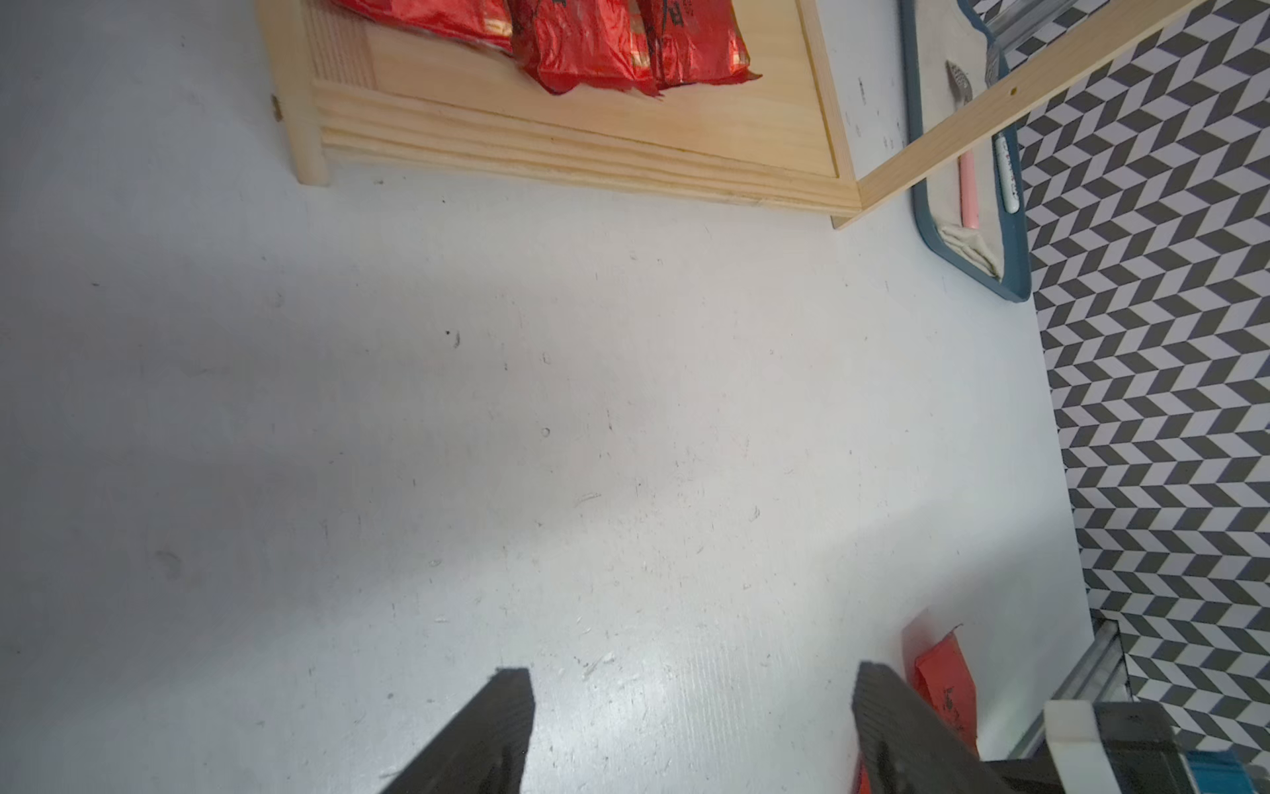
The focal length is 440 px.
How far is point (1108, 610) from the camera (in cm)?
56.5
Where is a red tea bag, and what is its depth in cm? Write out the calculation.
Pixel: (579, 42)
Opposite edges: (512, 47), (647, 47)
Apparent size = 647 − 512 = 135 px
True size ≈ 5.7 cm
Distance = focal length × true size ÷ apparent size = 440 × 5.7 ÷ 135 = 18.6 cm
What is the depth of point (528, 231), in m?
0.197
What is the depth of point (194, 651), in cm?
12.7
